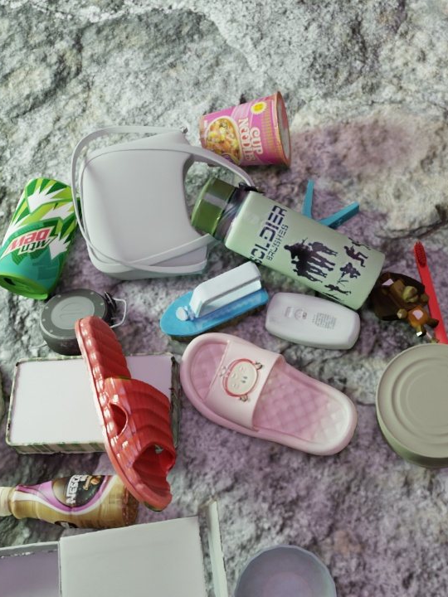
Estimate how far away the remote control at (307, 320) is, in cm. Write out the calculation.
Opposite edges: (266, 312), (359, 331)
Real span across the line of sight ≈ 11.6 cm
Span in the image = √((359 - 266)² + (331 - 312)²) = 95 px
Focal length ≈ 760 px
Depth = focal length · real span / span in the image = 760 · 11.6 / 95 = 92.8 cm
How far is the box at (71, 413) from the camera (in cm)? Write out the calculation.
Opposite edges: (9, 407), (180, 401)
Real span across the line of sight ≈ 20.7 cm
Span in the image = √((180 - 9)² + (407 - 401)²) = 171 px
Depth = focal length · real span / span in the image = 760 · 20.7 / 171 = 92.0 cm
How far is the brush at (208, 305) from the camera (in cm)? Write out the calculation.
Opposite edges: (160, 327), (261, 280)
Real span across the line of sight ≈ 13.6 cm
Span in the image = √((261 - 160)² + (327 - 280)²) = 111 px
Depth = focal length · real span / span in the image = 760 · 13.6 / 111 = 93.1 cm
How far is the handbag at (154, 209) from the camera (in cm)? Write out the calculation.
Opposite edges: (71, 184), (253, 184)
Real span across the line of sight ≈ 23.3 cm
Span in the image = 253 - 71 = 182 px
Depth = focal length · real span / span in the image = 760 · 23.3 / 182 = 97.3 cm
